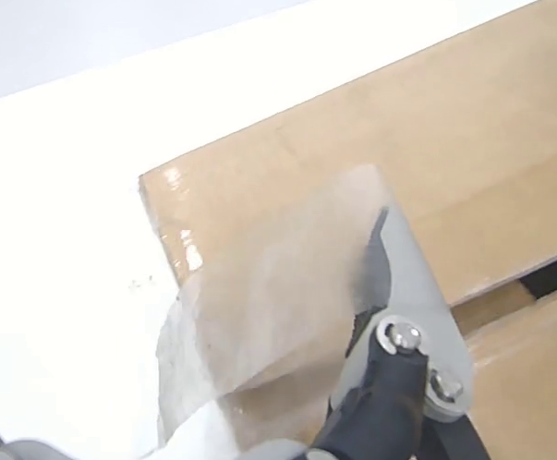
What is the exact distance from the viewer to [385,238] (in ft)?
0.390

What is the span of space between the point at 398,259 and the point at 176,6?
1.557 meters

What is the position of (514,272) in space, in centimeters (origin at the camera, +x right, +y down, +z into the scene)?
(8.7, 1.6, 19.3)

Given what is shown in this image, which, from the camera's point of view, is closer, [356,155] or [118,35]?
[356,155]

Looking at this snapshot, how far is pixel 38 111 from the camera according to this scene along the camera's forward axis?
0.449 metres

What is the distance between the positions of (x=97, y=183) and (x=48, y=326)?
14.3cm

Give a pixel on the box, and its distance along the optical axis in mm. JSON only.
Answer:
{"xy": [509, 144], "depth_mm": 220}

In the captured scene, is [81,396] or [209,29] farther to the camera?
[209,29]

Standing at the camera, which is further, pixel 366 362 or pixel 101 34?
pixel 101 34

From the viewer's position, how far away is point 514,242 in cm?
19.8

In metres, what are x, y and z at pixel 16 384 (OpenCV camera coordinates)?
(-0.206, 0.127, 0.323)

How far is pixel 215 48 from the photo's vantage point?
47.8 cm

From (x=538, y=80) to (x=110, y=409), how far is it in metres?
0.330

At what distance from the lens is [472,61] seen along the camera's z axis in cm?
24.2

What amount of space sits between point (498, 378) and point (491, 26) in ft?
0.585

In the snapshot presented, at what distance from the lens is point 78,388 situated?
32.4 centimetres

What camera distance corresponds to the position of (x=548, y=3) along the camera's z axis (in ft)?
0.841

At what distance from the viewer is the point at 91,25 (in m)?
1.395
